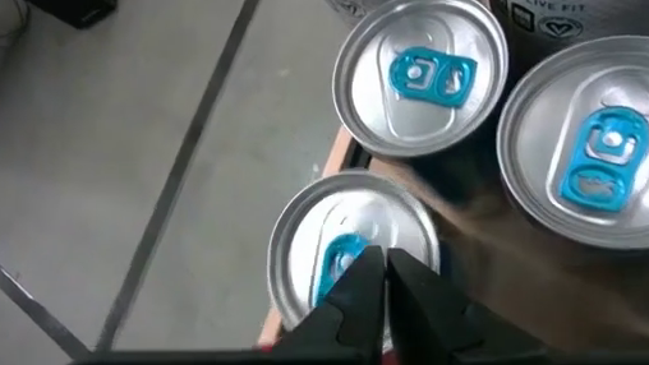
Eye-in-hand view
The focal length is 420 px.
Which one is closer up, the point at (x=412, y=160) or the point at (x=240, y=63)? Use a full sentence.
Answer:
Comparing how far the point at (x=412, y=160) and the point at (x=240, y=63) are from the camera, the nearer is the point at (x=412, y=160).
Depth reading at the point at (x=51, y=229)? Use a full sentence.
Answer:
Relative to the camera, the point at (x=51, y=229) sits at a depth of 1.8 meters.
Is the camera more than 3 meters away from the point at (x=36, y=290)? Yes or no?
Answer:
no
Is the camera more than 1 meter away from the point at (x=182, y=9)? Yes or no?
Answer:
yes
